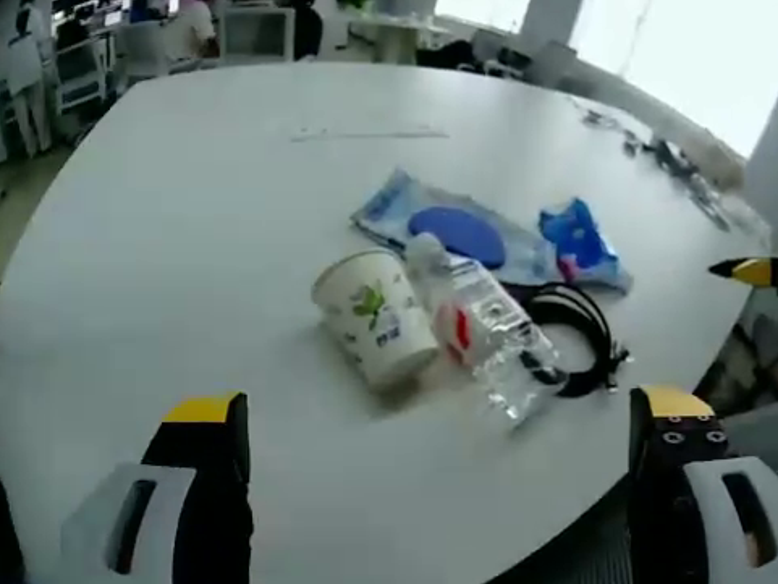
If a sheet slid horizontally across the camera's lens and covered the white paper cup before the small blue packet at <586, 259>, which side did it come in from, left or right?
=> left
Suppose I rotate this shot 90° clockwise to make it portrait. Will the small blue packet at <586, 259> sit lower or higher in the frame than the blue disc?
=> lower
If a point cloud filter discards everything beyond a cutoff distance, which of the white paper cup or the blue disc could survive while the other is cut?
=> the white paper cup
